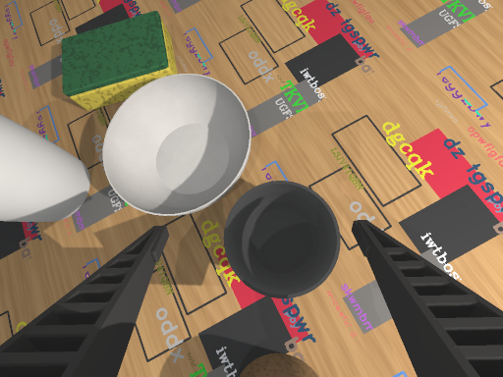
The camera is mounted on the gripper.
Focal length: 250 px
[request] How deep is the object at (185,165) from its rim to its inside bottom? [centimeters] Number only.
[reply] 3.4
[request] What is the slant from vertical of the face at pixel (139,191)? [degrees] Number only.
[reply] 32
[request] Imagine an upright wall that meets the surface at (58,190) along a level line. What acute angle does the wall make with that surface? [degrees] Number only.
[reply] 5
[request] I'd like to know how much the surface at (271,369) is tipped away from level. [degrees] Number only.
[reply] 90
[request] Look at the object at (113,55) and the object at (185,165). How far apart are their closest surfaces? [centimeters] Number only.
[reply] 2.5
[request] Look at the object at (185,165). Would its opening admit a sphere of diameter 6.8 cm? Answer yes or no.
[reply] Yes.
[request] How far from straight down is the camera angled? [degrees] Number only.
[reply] 16
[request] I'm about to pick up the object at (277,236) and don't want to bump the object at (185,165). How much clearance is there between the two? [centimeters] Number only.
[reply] 1.3
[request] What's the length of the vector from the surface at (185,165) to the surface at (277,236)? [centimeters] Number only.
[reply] 9.4
